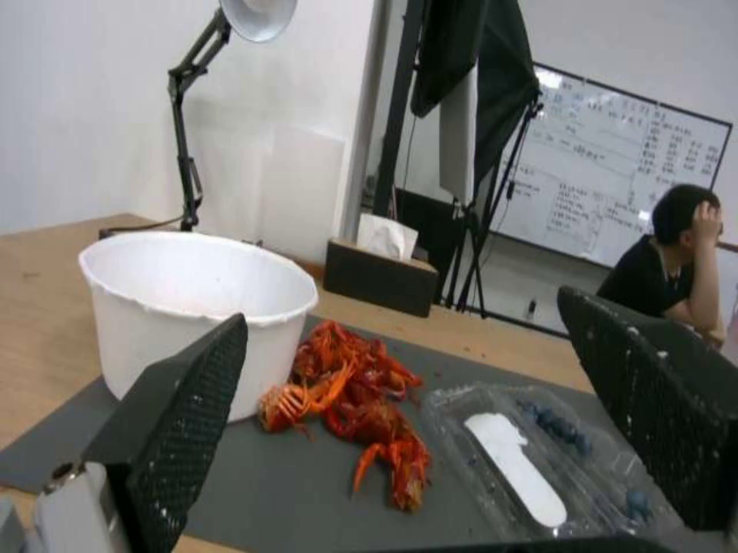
The estimated depth of the spot at pixel (474, 87) from the camera is 1.27m.
The distance from the camera to the spot at pixel (633, 97) comes out to 2.54m.
How much farther the spot at pixel (437, 161) is than the spot at pixel (363, 301) from the camera: 2.02m.
A string stretched from the spot at pixel (718, 163) to the spot at pixel (437, 161) would measure 1.94m.
